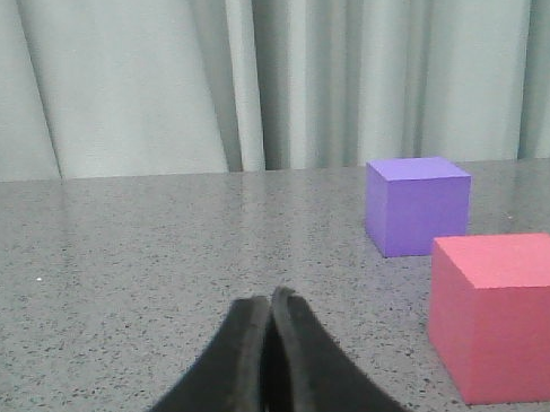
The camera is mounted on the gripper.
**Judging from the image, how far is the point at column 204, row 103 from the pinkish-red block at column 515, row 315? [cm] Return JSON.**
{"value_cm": 46.5}

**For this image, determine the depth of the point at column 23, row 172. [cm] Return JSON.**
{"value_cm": 64.3}

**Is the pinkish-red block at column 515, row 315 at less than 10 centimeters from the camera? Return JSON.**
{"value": false}

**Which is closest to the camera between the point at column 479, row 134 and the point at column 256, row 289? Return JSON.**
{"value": "point at column 256, row 289"}

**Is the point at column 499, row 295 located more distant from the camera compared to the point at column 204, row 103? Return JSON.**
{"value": false}

